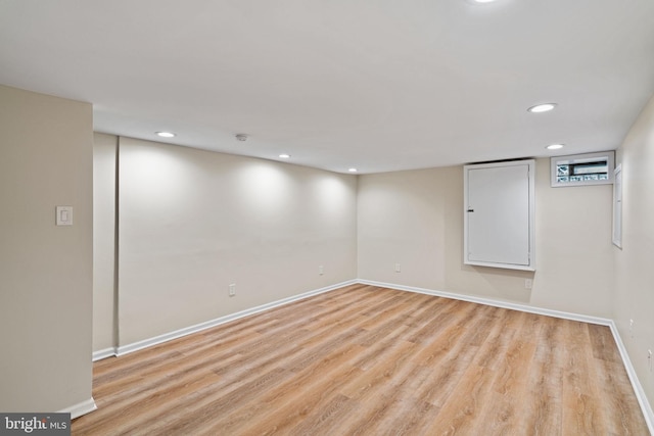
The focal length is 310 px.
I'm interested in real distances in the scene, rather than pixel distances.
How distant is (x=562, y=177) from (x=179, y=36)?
15.2 ft

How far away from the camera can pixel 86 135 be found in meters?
2.22

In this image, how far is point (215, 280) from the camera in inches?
153

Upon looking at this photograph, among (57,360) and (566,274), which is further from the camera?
(566,274)

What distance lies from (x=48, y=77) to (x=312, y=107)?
1.55m

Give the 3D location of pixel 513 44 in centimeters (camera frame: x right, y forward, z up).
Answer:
(83, 139, 77)

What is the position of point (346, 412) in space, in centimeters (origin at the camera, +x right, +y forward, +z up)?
(14, 218, -135)

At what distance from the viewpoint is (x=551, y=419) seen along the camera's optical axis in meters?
2.11

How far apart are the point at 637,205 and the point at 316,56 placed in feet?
8.89

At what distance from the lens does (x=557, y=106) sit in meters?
2.21

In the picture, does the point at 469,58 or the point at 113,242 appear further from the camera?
the point at 113,242

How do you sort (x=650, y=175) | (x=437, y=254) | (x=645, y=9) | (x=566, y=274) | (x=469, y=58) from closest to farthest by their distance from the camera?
(x=645, y=9) → (x=469, y=58) → (x=650, y=175) → (x=566, y=274) → (x=437, y=254)

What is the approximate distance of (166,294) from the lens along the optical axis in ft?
11.3

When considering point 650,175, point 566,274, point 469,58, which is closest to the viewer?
point 469,58

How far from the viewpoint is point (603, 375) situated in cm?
267

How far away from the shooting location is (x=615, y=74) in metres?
1.69

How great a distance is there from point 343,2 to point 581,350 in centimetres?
383

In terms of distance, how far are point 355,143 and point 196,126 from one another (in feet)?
5.22

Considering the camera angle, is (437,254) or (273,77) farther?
(437,254)

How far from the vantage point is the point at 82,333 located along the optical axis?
219cm

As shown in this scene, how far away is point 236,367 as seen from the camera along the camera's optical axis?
9.25 ft

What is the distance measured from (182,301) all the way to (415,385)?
8.52 feet

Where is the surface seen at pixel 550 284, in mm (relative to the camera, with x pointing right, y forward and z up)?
(3002, 4230, -893)
